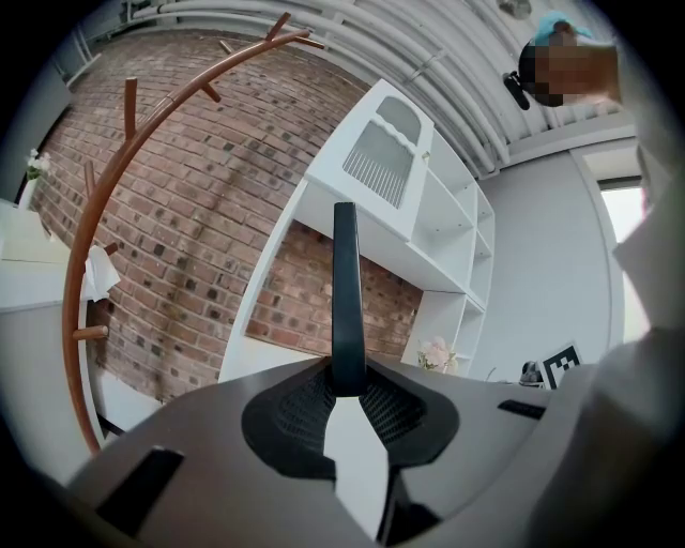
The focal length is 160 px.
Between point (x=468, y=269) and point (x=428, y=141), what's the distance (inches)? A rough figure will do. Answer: 21
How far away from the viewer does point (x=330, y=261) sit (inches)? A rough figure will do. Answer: 26
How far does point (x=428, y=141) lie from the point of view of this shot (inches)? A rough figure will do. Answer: 19
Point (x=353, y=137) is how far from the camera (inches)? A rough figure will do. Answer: 13
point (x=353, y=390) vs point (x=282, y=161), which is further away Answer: point (x=282, y=161)
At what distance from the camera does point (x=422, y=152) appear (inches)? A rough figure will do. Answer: 18
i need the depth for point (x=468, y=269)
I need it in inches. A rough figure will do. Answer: 23
